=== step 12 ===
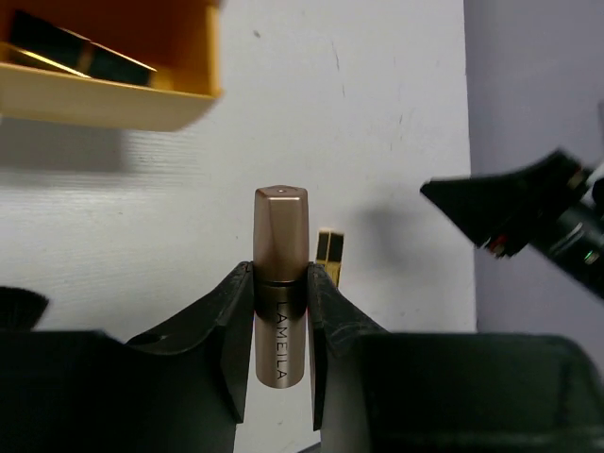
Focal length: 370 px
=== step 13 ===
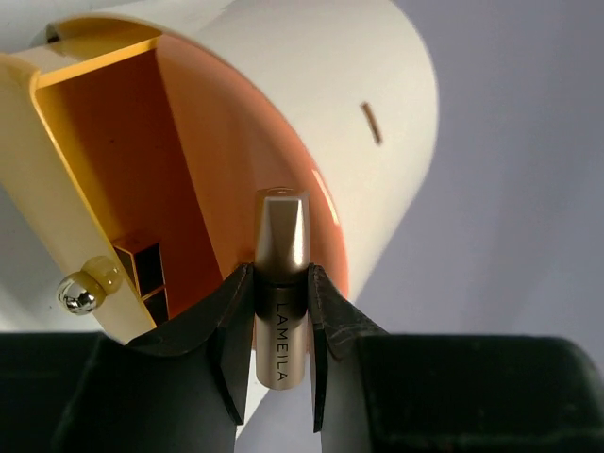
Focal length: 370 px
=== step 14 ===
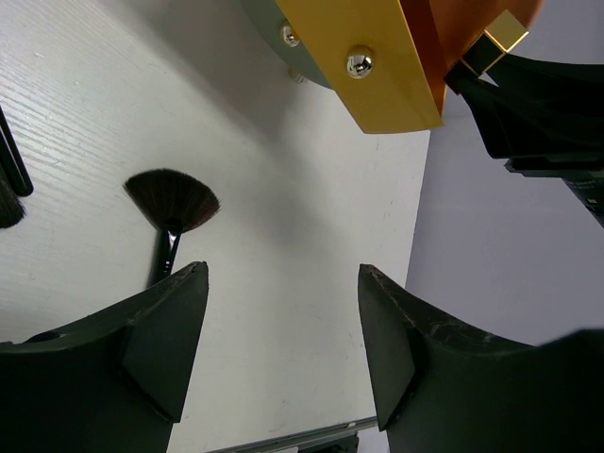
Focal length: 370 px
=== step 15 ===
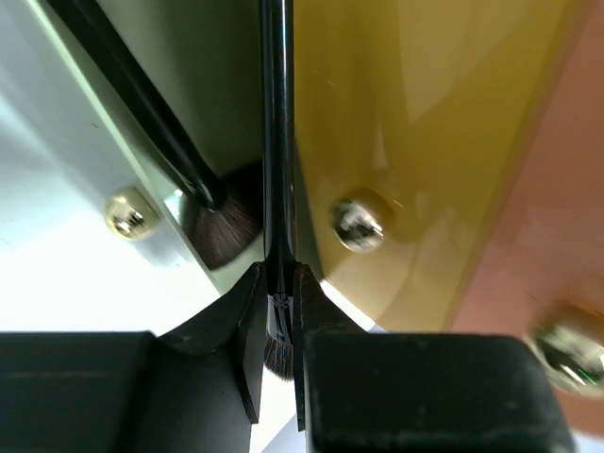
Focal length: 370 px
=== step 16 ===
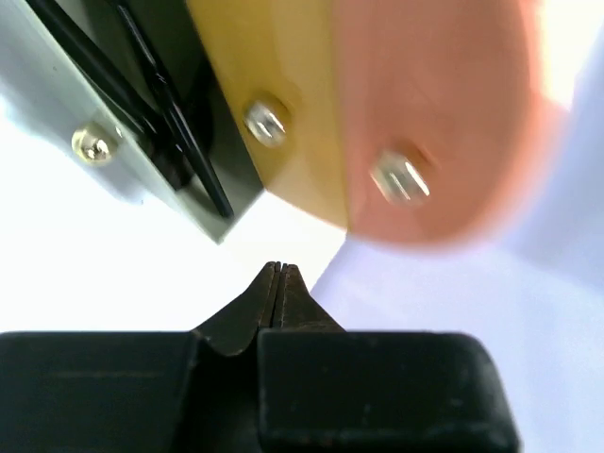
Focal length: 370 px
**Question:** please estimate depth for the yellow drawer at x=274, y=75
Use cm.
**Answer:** 16.8

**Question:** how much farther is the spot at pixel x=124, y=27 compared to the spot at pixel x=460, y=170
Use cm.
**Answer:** 6.6

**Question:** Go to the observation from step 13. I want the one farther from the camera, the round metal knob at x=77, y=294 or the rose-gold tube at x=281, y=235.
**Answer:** round metal knob

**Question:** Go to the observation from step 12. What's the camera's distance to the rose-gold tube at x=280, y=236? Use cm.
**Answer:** 13.4

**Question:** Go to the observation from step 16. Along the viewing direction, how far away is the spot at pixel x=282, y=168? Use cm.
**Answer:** 23.8

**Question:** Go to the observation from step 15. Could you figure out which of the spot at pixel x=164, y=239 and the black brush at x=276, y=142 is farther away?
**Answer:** spot at pixel x=164, y=239

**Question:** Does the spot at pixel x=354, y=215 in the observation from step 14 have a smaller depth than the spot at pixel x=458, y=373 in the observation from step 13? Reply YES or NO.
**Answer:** NO

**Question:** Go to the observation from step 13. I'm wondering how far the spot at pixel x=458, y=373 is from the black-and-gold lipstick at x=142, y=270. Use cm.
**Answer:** 24.8

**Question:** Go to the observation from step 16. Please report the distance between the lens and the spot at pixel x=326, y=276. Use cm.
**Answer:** 85.9

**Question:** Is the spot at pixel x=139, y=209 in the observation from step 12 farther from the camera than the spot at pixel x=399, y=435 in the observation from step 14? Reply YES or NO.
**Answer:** YES

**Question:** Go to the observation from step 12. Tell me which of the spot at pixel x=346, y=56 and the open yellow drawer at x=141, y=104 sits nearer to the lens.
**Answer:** open yellow drawer at x=141, y=104

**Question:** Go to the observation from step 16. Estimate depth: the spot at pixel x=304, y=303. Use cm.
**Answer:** 9.9

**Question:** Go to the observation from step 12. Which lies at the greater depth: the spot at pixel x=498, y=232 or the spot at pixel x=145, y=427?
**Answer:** spot at pixel x=498, y=232

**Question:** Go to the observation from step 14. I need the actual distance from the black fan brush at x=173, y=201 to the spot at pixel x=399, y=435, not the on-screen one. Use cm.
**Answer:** 25.5

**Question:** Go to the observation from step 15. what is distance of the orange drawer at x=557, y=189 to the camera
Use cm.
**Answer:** 8.1

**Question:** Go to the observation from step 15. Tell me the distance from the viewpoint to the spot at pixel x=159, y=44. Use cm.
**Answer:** 16.6

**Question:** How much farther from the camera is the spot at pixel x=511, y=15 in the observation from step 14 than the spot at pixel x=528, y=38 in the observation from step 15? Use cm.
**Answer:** 20.1

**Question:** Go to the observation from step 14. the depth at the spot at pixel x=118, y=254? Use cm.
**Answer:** 27.6

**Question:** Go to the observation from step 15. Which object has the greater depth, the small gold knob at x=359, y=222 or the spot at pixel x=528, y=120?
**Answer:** small gold knob at x=359, y=222

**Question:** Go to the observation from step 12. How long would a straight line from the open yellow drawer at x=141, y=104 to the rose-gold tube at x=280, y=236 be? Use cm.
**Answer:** 11.7

